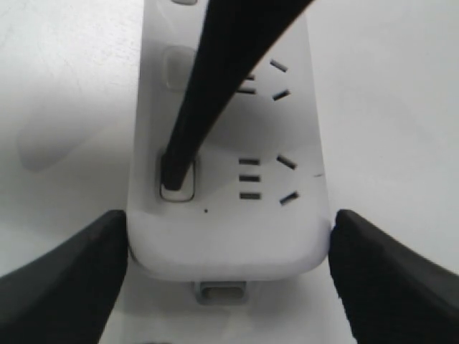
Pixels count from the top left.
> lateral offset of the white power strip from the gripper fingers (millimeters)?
Right 6mm.
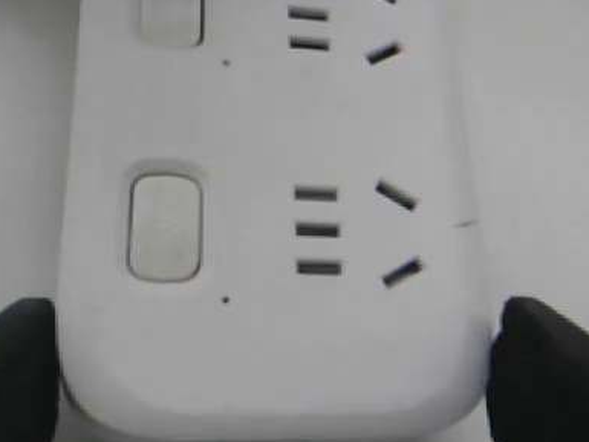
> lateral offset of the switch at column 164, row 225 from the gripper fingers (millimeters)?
Left 17mm.
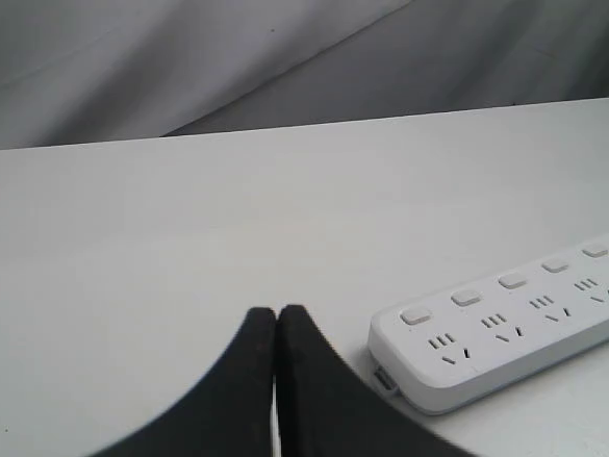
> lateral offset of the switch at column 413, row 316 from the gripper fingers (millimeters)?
Right 86mm.
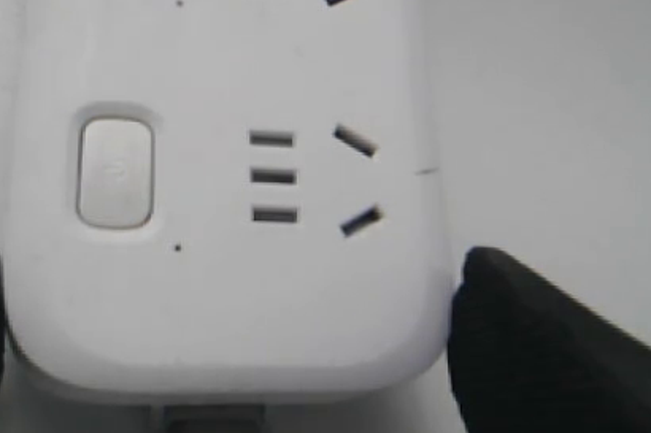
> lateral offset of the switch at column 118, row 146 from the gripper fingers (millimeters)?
Left 17mm.
